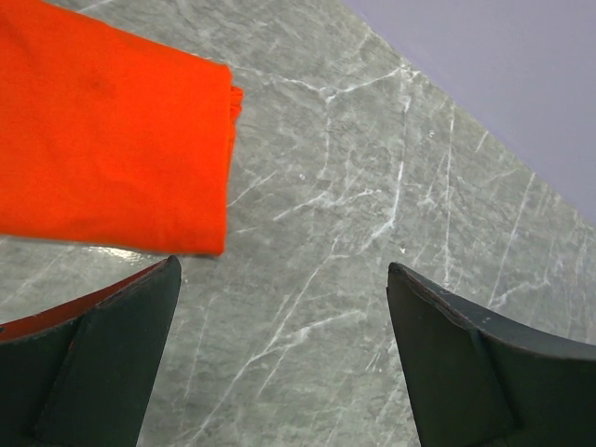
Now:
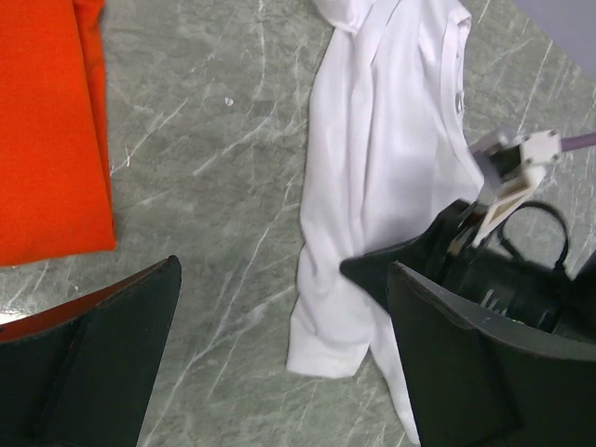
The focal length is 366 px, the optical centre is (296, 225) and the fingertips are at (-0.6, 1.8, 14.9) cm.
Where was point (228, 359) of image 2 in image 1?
[276, 367]
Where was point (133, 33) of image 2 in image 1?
[252, 127]
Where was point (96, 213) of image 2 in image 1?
[217, 227]
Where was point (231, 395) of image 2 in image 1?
[274, 399]
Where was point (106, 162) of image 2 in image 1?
[224, 199]
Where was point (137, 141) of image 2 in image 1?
[242, 191]
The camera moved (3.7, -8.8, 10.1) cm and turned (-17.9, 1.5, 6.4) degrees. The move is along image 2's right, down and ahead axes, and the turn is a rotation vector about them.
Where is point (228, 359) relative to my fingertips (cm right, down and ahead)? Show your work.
In image 1: (276, 367)
Lens distortion: small
Corrected for the turn = (276, 367) rotated by (17.9, -1.5, -6.4) degrees = (277, 248)
Parallax in y = 248 - 359 = -111 px
Pixels from centre = 248 - 225 = 23 px
Depth = (focal length · move down - pixels from centre · move ahead) / parallax = (366 · (-8.8) - 23 · 10.1) / (-111) = (-3220.8 - 232.3) / (-111) = -3453.1 / (-111) = 31.1 cm
Right of the camera = (x - centre x) · depth / focal length = (228 - 296) · 31.1 / 366 = -5.8 cm
Down from the camera = (y - centre y) · depth / focal length = (359 - 225) · 31.1 / 366 = 11.4 cm
From the fingertips = (right, down, depth) - fingertips = (-5.8, 11.4, 31.1) - (-0.6, 1.8, 14.9) = (-5.2, 9.6, 16.2) cm
Would the fingertips close on that exact spot? no
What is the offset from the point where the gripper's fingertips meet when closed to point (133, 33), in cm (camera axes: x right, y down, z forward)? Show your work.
In image 1: (252, 127)
Lens distortion: small
Corrected for the turn = (252, 127) rotated by (17.9, -1.5, -6.4) degrees = (216, -5)
Parallax in x = 216 - 133 = 83 px
Pixels from centre = 216 - 296 = -80 px
Depth = (focal length · move right - pixels from centre · move ahead) / parallax = (366 · 3.7 - (-80) · 10.1) / 83 = (1354.2 - (-808)) / 83 = 2162.2 / 83 = 26.1 cm
Right of the camera ≈ -11.8 cm
Down from the camera ≈ -14.0 cm
From the fingertips = (right, down, depth) - fingertips = (-11.8, -14.0, 26.1) - (-0.6, 1.8, 14.9) = (-11.2, -15.8, 11.2) cm
Would the fingertips close on that exact spot? no
